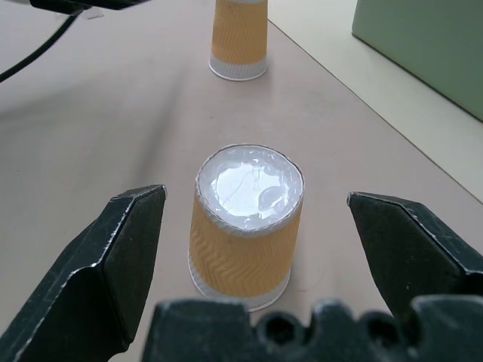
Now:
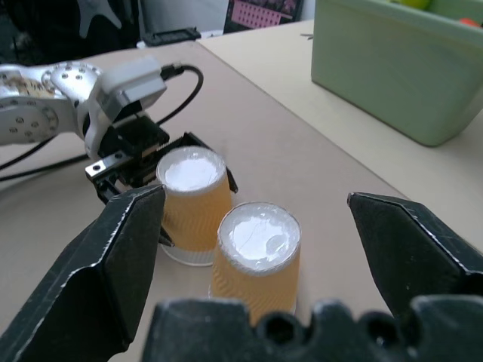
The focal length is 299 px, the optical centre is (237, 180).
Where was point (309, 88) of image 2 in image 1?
[349, 43]
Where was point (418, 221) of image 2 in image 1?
on the gripper
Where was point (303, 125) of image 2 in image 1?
[339, 86]
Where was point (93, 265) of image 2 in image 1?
on the gripper
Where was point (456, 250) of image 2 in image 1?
on the gripper
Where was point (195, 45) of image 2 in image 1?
out of view
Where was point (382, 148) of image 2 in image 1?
[432, 122]
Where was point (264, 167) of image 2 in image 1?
[289, 130]
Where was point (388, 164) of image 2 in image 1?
[438, 142]
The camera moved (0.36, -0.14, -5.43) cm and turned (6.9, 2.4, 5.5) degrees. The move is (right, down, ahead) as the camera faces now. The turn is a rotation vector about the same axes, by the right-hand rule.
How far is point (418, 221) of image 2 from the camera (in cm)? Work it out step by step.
Same point in image 1: it moves with the camera, so can't triangulate
Estimated depth ≈ 6.9 cm
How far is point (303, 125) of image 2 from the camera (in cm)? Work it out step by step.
Same point in image 1: (339, 86)
Lens distortion: small
Without the rotation = (339, 86) rotated by (-6.9, -2.4, -5.5) degrees = (315, 117)
Shift in x = 315 - 303 = 12 px
Pixels from centre = 315 - 237 = 78 px
Depth = (focal length · move right - pixels from centre · move ahead) / shift = (299 · 0.36 - 78 · (-5.43)) / 12 = (107.64 - (-423.54)) / 12 = 531.18 / 12 = 44.3 cm
